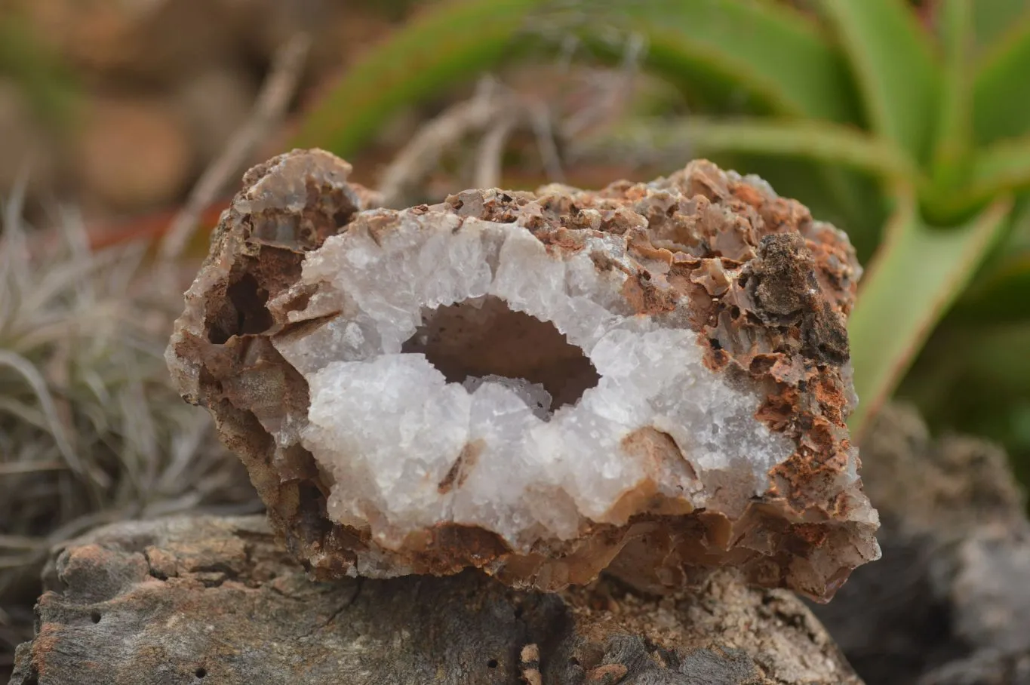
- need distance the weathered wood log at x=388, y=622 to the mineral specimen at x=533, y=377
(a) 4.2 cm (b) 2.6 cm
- a
